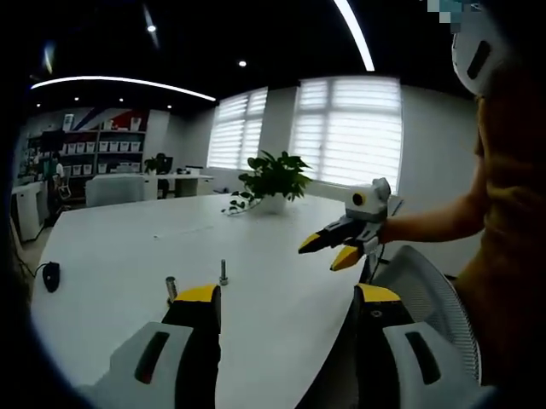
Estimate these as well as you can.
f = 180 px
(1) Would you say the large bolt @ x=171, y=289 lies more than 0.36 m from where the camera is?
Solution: no
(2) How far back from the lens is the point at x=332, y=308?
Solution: 0.32 m
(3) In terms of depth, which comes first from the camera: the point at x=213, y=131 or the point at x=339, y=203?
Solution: the point at x=339, y=203
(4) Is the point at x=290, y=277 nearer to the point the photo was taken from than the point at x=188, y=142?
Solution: yes
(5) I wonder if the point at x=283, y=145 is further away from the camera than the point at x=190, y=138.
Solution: no
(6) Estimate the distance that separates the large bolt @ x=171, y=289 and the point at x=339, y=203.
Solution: 1.81 m
